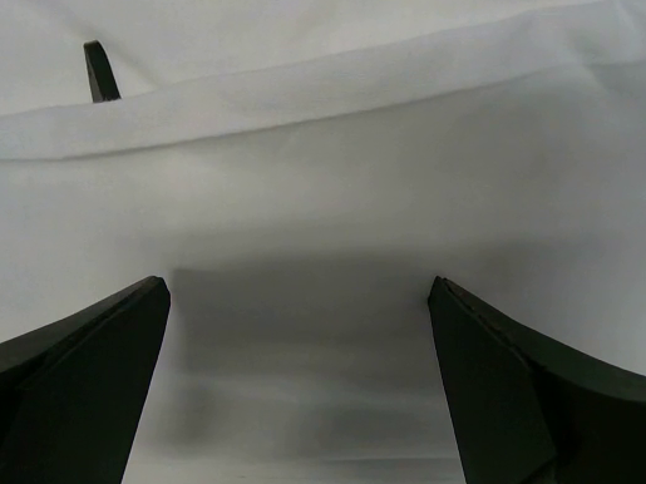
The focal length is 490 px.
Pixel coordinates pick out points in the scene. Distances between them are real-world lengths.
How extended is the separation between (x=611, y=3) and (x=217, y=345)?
0.500 feet

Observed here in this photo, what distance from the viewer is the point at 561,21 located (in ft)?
0.422

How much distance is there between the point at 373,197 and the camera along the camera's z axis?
0.147 m

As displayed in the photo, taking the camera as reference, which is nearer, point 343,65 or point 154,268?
point 343,65

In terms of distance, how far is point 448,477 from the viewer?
6.64 inches

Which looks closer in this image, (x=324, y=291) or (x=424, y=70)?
(x=424, y=70)

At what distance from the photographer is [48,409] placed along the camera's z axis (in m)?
0.085

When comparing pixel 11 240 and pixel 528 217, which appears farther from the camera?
pixel 11 240

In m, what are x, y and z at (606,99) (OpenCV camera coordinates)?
(0.077, -0.039, 0.132)

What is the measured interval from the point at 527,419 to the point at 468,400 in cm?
3.3

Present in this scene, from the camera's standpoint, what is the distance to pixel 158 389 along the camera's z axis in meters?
0.174

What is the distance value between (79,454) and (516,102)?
13.6cm

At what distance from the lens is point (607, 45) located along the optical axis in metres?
0.129

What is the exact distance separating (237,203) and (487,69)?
0.268 ft

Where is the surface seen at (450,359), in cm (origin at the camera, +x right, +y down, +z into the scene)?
(3.4, 3.1, 13.0)

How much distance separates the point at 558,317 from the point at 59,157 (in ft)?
0.539

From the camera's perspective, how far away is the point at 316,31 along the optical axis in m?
0.136

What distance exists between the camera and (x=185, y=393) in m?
0.173

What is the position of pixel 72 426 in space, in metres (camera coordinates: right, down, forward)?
(-0.048, 0.036, 0.093)

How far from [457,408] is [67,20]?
0.512 ft

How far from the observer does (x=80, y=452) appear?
97 millimetres
